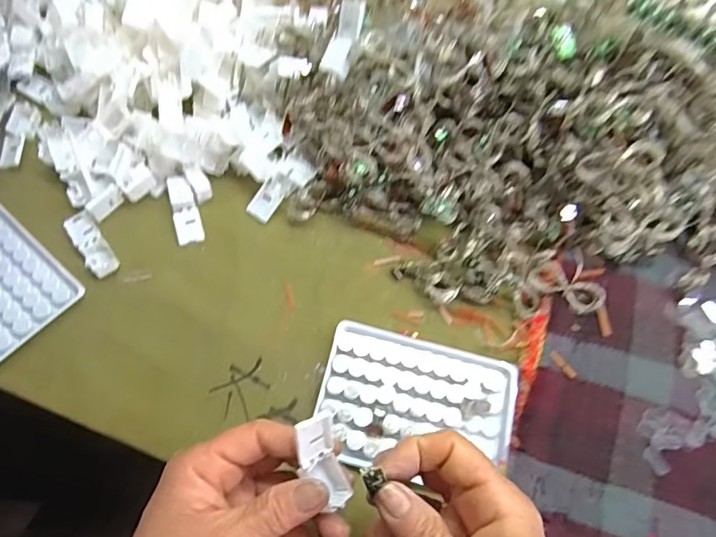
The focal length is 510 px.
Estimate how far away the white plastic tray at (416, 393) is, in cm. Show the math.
Opposite edges: (317, 396), (517, 396)
Real size: about 13.5 cm
Size in the image = 517 - 317 = 200 px
Depth = focal length * real size / size in the image = 510 * 13.5 / 200 = 34.4 cm
